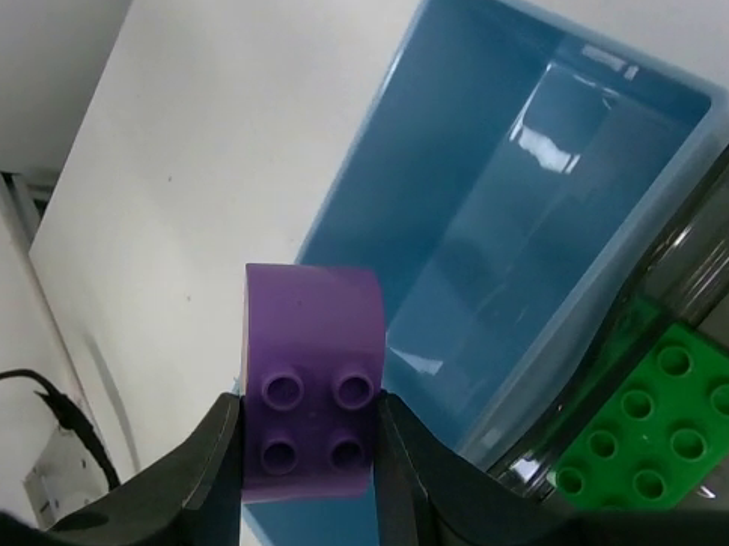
Which side of centre, left or right, is the only one the small green brick @ (684, 408) is absent from? left
Reading the image from its left edge, does the small green brick @ (684, 408) come later than the purple brick @ (314, 352)? yes
